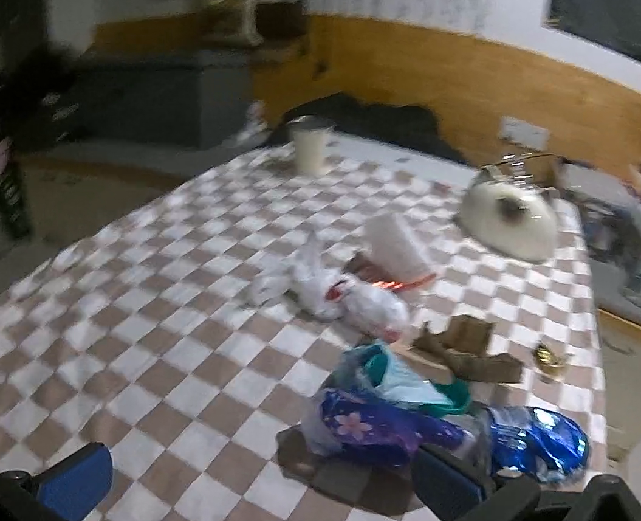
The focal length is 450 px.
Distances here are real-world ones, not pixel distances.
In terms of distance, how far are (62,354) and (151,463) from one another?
169mm

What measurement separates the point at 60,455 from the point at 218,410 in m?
0.14

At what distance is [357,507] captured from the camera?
300 millimetres

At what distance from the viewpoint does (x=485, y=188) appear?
690 millimetres

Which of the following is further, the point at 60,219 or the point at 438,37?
the point at 60,219

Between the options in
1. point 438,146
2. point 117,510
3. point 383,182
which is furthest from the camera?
point 438,146

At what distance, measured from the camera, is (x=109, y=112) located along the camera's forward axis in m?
1.71

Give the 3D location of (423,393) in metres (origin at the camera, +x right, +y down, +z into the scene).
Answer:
(0.089, 0.109, 0.366)

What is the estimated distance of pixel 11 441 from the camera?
0.970 ft

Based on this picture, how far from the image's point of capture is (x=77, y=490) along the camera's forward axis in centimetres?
9.7

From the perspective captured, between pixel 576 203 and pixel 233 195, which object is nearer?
pixel 233 195

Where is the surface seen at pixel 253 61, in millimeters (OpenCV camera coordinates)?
(-250, -839, 1751)

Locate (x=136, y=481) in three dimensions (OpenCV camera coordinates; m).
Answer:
(-0.138, 0.165, 0.292)

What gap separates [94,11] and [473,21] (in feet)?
6.08

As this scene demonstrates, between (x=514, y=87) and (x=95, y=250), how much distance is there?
1.45 meters

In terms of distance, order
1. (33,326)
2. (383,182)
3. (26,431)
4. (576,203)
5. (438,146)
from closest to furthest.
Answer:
(26,431) → (33,326) → (383,182) → (576,203) → (438,146)

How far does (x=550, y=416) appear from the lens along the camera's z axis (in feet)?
1.07

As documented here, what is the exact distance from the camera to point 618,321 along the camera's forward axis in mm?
1026

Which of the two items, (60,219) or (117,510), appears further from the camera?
(60,219)

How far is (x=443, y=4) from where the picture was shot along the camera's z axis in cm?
140.2

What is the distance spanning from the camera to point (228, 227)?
66.1 cm

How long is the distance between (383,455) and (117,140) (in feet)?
6.00

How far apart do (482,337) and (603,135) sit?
1.36 m
